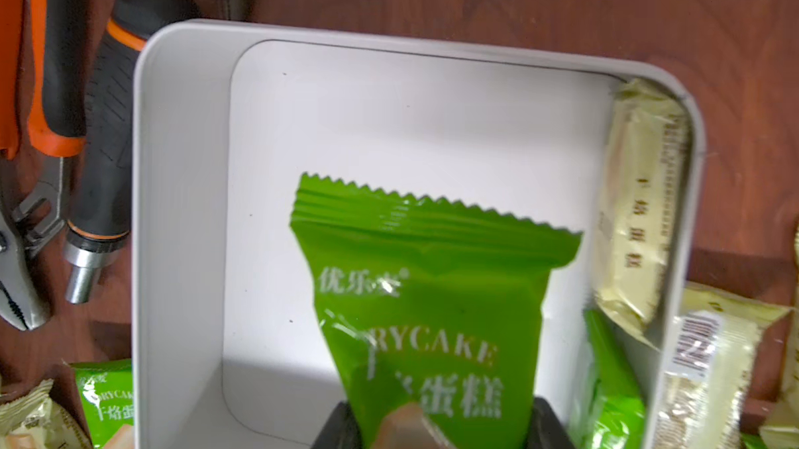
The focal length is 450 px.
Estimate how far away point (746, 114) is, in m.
0.18
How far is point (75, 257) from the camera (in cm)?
21.1
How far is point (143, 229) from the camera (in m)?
0.17
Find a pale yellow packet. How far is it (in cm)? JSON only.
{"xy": [640, 197], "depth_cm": 14.2}
